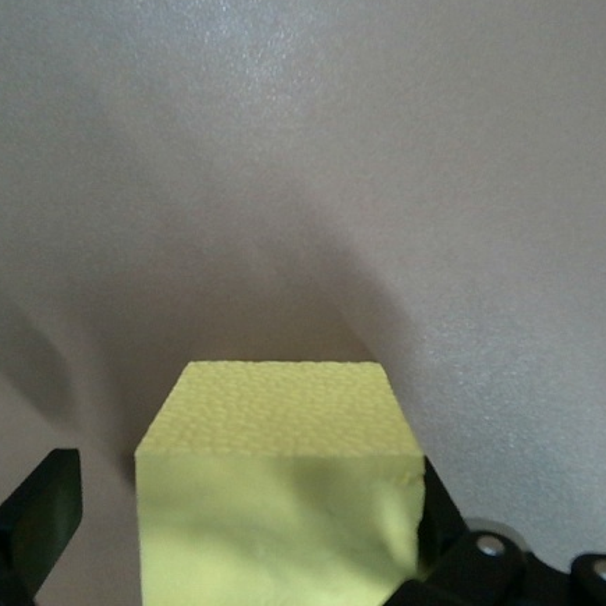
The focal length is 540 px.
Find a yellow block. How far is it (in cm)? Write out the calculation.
Position in the image: (280, 470)
Endpoints: (137, 484), (421, 484)
Span in pixels = 421 − 137 = 284 px
True span ≈ 5.9 cm
Depth = focal length × true span / span in pixels = 540 × 5.9 / 284 = 11.2 cm
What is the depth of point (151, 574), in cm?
11.6
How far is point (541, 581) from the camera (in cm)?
10.1
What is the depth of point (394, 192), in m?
0.157
